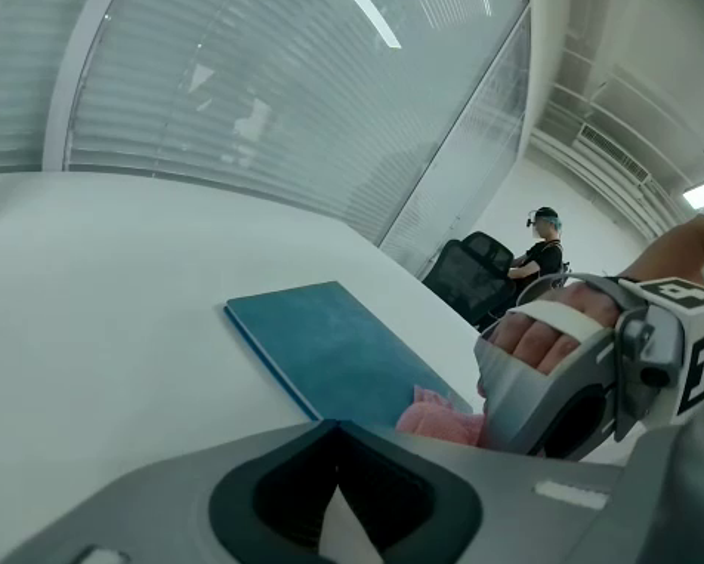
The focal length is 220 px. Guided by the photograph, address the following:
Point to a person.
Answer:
(543, 247)

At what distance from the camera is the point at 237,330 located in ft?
0.476

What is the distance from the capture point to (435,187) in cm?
115.1

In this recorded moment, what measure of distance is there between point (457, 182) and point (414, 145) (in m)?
0.738

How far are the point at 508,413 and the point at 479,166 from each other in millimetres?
1898

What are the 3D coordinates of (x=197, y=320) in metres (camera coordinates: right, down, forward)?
(-0.106, 0.024, 0.132)

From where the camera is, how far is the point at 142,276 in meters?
0.130

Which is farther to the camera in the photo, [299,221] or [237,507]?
[299,221]

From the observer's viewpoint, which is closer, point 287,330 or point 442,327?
point 287,330

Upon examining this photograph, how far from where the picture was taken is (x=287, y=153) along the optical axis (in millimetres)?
459

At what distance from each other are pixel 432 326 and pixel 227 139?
503 millimetres

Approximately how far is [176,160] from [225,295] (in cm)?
31.9

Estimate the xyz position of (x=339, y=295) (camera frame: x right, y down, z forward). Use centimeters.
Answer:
(-1.5, 1.6, 26.4)

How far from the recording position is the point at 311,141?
19.01 inches

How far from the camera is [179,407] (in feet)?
0.268

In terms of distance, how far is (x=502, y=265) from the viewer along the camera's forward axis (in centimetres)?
124.6

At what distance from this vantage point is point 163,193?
0.836 feet

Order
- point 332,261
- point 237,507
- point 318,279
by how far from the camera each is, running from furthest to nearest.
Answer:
point 332,261, point 318,279, point 237,507
